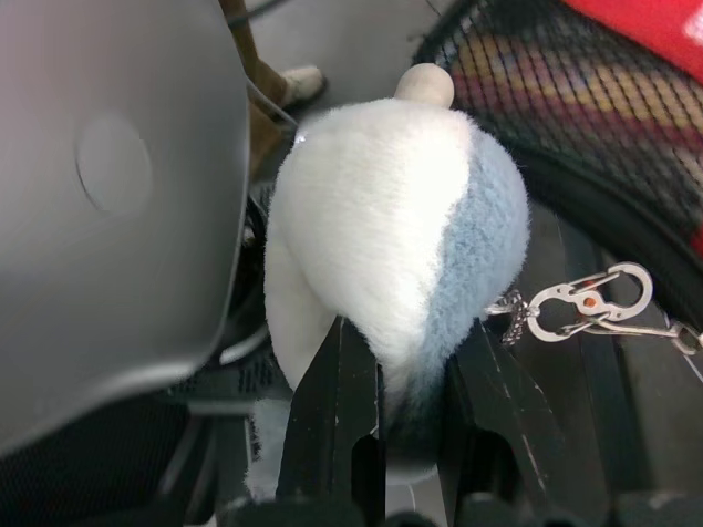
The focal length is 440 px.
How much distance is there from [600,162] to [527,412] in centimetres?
13.3

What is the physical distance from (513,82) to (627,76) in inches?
1.64

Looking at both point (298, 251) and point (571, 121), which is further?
point (571, 121)

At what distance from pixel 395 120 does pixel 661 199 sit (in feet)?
0.411

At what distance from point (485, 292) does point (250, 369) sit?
20.9cm

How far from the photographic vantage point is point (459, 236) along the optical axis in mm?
69

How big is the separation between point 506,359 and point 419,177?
0.032 meters

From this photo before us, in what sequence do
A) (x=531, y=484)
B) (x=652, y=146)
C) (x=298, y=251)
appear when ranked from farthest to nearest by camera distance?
(x=652, y=146) > (x=298, y=251) > (x=531, y=484)

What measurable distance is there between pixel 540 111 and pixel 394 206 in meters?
0.136

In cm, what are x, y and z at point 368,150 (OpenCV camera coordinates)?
(0.3, -1.9, 7.5)

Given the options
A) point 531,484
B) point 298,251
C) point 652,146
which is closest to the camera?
point 531,484

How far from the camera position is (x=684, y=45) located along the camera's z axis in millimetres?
160

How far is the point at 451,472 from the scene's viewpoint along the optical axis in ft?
0.227

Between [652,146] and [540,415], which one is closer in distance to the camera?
[540,415]

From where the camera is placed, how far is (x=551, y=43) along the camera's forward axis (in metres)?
0.182

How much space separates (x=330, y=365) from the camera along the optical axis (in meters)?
0.068

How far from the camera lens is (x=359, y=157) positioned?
7.5cm

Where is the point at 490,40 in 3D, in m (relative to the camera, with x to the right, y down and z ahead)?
(0.061, -0.098, 0.191)

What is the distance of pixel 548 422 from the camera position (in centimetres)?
6.3

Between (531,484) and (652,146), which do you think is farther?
(652,146)

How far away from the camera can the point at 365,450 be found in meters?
0.061

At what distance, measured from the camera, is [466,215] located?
0.229 feet

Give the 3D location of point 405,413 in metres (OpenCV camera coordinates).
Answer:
(0.009, 0.025, 0.071)
